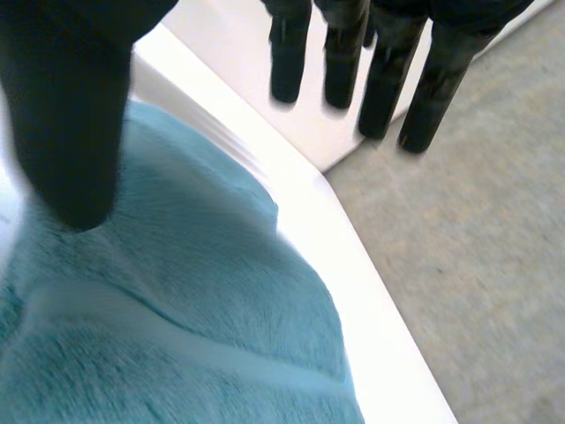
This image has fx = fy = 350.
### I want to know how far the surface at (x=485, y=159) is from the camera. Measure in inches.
25.5 inches

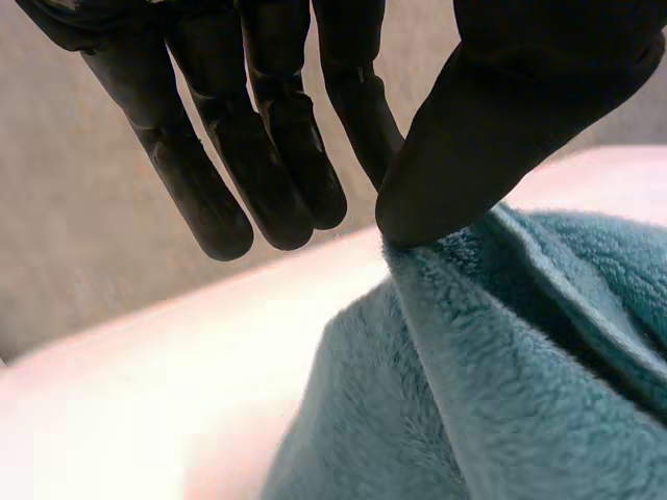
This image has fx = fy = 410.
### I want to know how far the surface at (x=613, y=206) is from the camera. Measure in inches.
22.3 inches

